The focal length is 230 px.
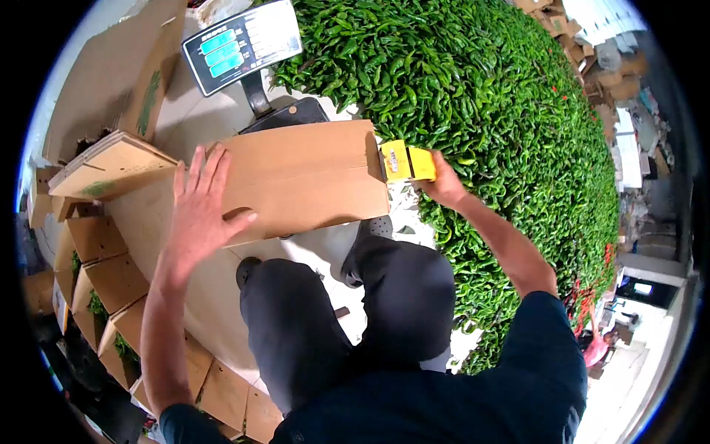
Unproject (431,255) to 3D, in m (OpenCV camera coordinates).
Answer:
(0.091, 0.040, 0.286)

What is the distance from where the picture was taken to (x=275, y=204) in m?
0.322

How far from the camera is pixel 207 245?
0.861ft

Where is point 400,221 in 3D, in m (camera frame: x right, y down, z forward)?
(0.134, -0.010, 0.788)

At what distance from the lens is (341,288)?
2.461 ft

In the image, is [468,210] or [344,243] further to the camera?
[344,243]

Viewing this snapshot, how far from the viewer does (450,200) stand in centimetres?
43.5

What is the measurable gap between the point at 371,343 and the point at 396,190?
0.562 m

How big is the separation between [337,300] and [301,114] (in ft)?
1.982

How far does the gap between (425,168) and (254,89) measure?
1.693 ft

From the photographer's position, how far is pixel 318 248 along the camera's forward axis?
0.720 m

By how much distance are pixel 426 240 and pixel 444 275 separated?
0.554 meters

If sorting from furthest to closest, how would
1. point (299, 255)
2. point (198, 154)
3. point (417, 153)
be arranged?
point (299, 255) → point (417, 153) → point (198, 154)

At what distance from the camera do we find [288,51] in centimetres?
36.5

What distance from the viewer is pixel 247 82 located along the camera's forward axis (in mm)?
467

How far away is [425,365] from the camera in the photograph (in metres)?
0.320

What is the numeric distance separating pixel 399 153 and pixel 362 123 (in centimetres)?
8.6

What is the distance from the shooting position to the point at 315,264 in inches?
27.86

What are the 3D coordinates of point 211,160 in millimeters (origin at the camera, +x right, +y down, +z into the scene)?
(-226, -96, 277)

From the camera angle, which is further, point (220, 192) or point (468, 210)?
point (468, 210)

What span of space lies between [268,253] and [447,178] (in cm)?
54.9

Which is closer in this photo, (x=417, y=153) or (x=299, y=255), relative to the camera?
(x=417, y=153)

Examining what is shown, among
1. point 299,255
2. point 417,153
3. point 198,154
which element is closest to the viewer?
point 198,154
